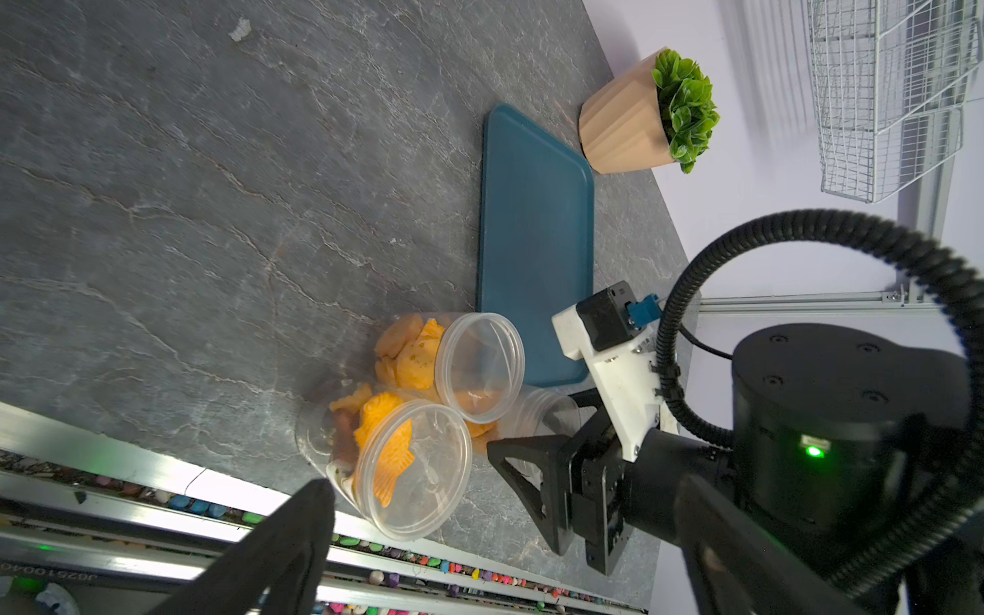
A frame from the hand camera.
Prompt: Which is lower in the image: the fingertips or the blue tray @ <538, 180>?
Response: In the image, the fingertips appear lower than the blue tray @ <538, 180>.

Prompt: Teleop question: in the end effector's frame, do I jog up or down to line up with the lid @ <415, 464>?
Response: In the gripper's own frame, the vertical direction toward the lid @ <415, 464> is down.

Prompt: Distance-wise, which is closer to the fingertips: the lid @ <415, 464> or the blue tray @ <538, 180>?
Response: Of the lid @ <415, 464> and the blue tray, the one closer to the gripper's fingertips is the lid.

